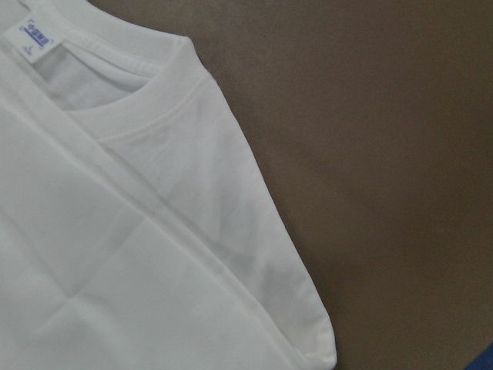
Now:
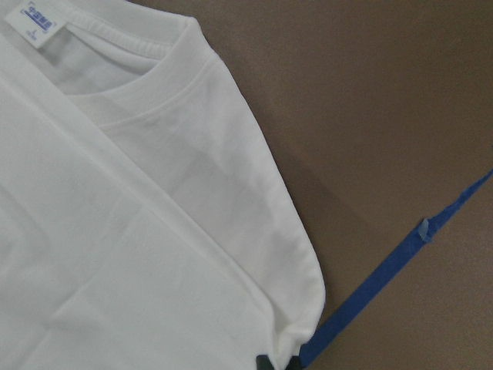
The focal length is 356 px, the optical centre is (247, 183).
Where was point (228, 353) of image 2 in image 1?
out of view
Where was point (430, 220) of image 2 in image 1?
out of view
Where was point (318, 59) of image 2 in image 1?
[395, 134]
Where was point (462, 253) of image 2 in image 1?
out of view
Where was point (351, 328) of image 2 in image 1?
out of view
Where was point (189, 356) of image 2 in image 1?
out of view
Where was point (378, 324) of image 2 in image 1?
out of view
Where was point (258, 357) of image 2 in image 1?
out of view
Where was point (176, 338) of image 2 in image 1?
out of view
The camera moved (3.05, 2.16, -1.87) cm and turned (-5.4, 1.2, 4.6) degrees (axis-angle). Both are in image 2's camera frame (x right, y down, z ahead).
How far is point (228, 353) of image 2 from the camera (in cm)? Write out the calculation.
In image 1: out of view, so can't triangulate
Depth ≈ 18.1 cm
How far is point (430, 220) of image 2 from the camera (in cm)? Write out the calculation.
In image 1: out of view, so can't triangulate
Depth ≈ 19.9 cm
